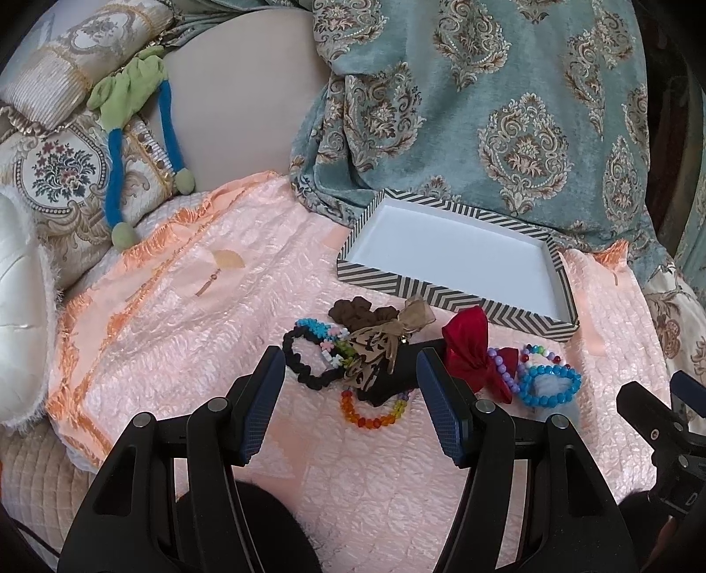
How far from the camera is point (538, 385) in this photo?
0.679 feet

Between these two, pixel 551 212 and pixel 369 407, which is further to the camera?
pixel 551 212

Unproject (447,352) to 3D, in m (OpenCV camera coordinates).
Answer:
(0.086, 0.056, 0.225)

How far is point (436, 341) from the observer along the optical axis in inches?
9.58

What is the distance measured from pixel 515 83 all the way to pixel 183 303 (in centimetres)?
70.3

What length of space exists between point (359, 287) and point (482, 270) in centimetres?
18.7

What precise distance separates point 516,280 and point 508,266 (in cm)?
3.2

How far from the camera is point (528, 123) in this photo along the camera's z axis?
1.248 ft

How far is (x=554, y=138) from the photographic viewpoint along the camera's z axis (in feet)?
1.21

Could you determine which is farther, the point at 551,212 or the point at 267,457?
the point at 551,212

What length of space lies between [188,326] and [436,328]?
281mm

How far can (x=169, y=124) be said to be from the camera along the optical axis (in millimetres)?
537

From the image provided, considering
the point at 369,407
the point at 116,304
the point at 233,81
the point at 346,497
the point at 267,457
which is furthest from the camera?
the point at 233,81

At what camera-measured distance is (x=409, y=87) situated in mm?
417

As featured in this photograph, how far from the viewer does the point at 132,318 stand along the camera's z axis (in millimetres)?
284

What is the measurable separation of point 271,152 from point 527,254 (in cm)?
59.5

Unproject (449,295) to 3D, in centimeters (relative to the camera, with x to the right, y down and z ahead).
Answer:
(11.5, 0.7, 29.9)

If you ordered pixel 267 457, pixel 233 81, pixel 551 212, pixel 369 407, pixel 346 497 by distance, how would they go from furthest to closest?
pixel 233 81, pixel 551 212, pixel 369 407, pixel 267 457, pixel 346 497

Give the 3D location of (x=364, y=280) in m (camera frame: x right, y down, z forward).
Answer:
(0.019, -0.011, 0.334)

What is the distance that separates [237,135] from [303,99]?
0.644 feet

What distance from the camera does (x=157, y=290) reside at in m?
0.32

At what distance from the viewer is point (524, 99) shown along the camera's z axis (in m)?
0.36

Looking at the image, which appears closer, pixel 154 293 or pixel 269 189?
pixel 154 293
